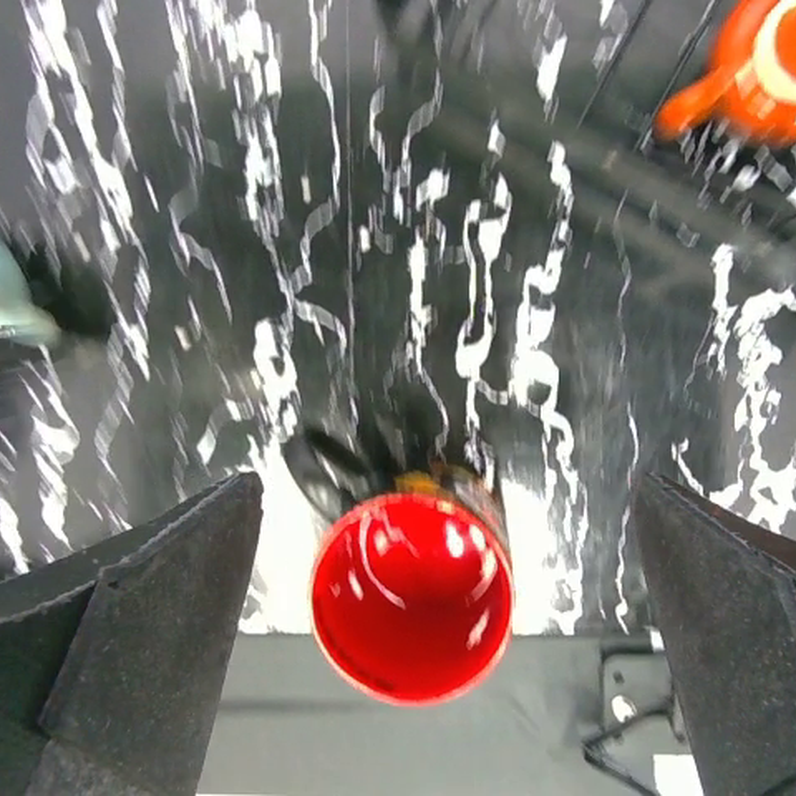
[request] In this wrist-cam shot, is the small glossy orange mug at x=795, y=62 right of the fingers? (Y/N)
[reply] Y
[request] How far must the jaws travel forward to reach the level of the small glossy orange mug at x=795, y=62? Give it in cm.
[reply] 24.7 cm
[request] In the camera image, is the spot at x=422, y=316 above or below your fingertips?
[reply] above
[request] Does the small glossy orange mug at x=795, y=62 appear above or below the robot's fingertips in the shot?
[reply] above
